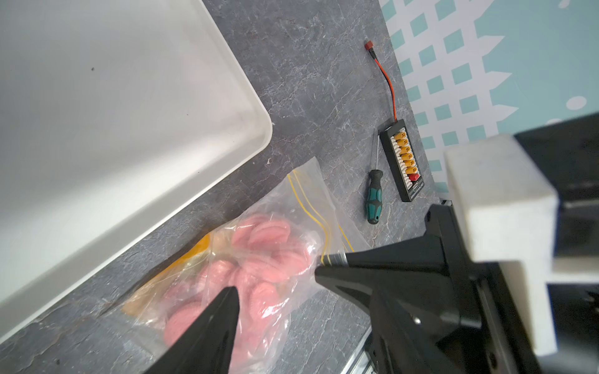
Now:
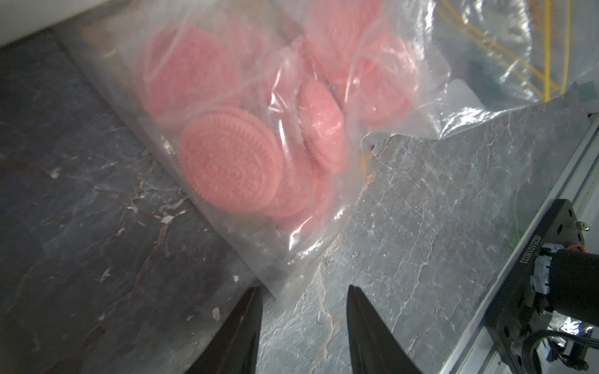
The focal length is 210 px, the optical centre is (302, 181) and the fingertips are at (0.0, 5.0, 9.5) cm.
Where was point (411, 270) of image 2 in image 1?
[320, 324]
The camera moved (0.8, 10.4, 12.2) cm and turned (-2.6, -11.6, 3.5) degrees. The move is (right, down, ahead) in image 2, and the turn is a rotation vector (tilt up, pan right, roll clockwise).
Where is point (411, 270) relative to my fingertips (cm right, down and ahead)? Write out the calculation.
In image 1: (320, 324)
Lens distortion: small, but non-square pixels can throw off triangulation
Estimated depth ≈ 16.9 cm
Right of the camera ≈ 8.8 cm
Down from the camera ≈ 6.7 cm
From the fingertips = (right, down, depth) - fingertips = (8.8, 6.7, 16.9) - (0.0, 5.0, 9.5) = (8.8, 1.7, 7.4) cm
Between the fingers? no
